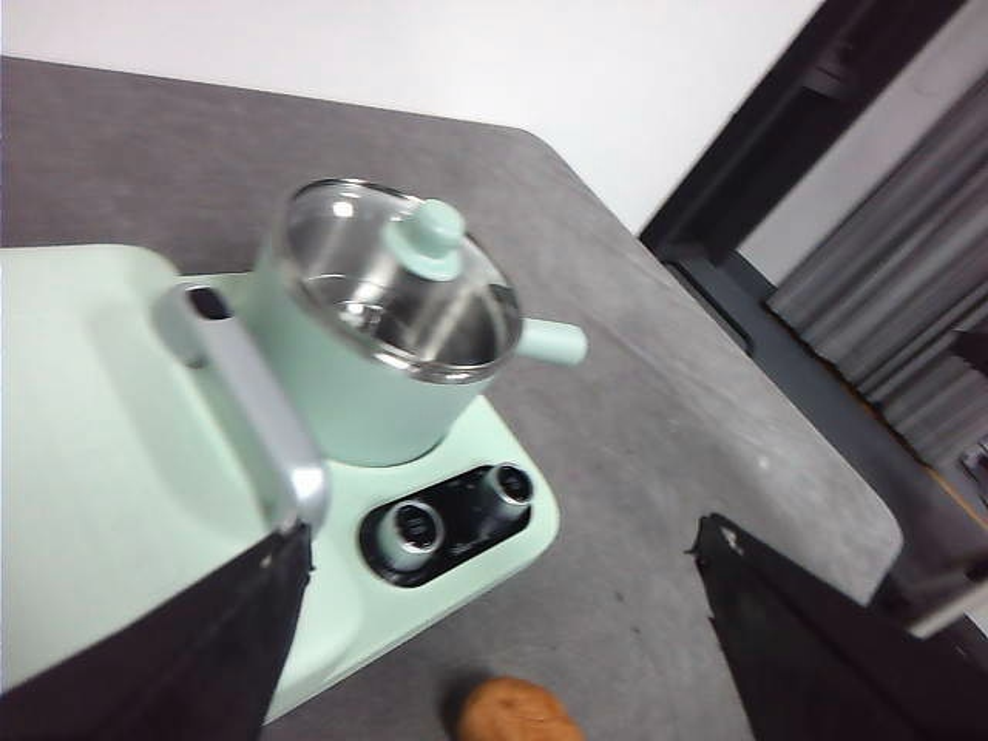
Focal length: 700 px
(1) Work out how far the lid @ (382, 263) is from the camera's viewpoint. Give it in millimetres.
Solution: 402
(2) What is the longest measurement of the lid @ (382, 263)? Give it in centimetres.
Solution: 15
